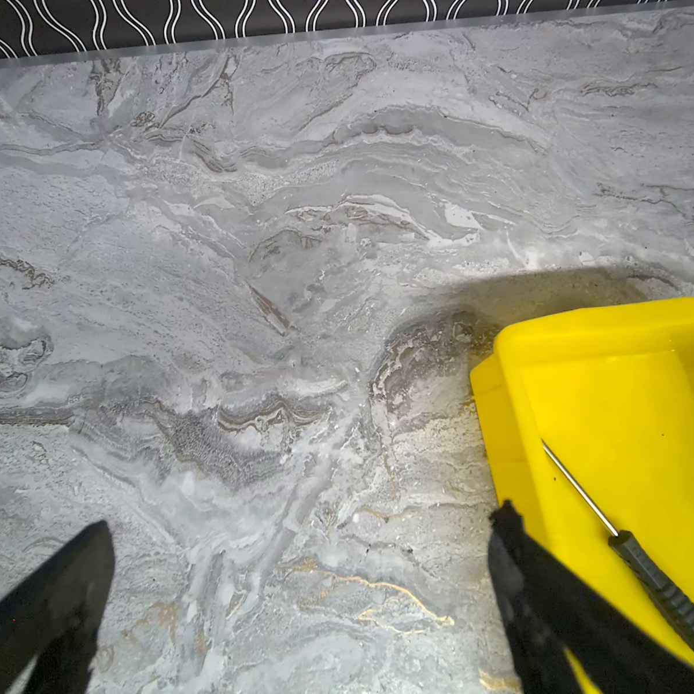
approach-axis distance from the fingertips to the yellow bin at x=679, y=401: 17 centimeters
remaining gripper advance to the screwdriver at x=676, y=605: 8 centimeters
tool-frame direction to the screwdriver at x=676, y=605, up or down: down
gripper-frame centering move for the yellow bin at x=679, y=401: 28 centimeters to the right, 9 centimeters down
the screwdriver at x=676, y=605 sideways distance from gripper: 22 centimeters to the right
